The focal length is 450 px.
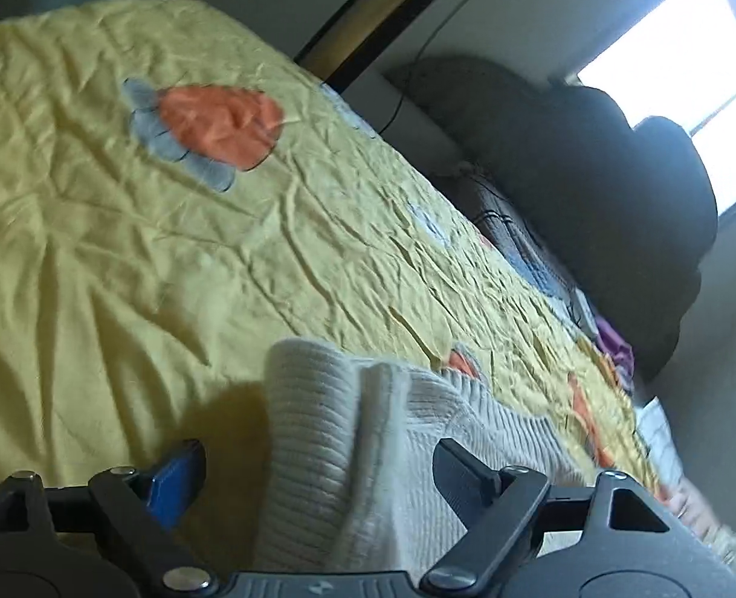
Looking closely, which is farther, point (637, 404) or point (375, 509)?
point (637, 404)

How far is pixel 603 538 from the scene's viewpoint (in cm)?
6.4

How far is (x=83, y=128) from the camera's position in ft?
0.609

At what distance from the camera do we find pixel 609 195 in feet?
4.969

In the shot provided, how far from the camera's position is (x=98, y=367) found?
13.0 cm

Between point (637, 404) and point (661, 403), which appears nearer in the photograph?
point (637, 404)

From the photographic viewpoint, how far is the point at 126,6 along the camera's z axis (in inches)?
12.30

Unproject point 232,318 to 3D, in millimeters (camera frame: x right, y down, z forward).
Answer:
(-60, 8, 197)

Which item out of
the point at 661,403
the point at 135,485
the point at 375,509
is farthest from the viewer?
the point at 661,403

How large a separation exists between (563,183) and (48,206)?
1625 mm

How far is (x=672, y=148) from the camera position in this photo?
138.5cm

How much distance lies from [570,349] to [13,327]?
2.721ft

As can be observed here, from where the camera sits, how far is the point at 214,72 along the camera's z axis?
0.353 metres

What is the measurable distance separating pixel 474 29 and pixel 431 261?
1.100 m

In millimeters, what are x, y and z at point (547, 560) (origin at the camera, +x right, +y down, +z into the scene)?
(31, 41, 60)

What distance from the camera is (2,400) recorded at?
9.7 centimetres

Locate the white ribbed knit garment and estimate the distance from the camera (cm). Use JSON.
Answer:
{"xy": [326, 450], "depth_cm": 13.5}

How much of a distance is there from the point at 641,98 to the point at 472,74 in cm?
70.5
